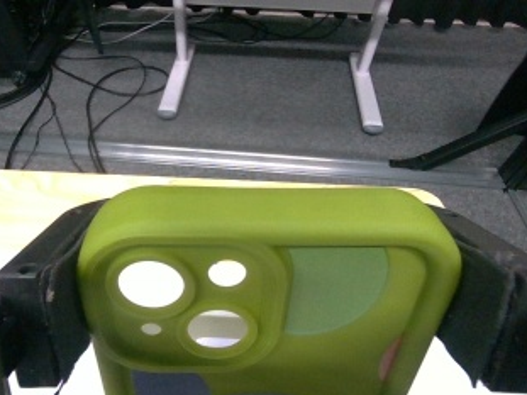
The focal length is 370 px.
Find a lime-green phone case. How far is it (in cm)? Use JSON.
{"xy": [266, 294], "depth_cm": 7.2}
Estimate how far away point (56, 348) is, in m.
0.069
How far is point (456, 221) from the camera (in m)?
0.083
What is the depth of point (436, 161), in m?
1.193
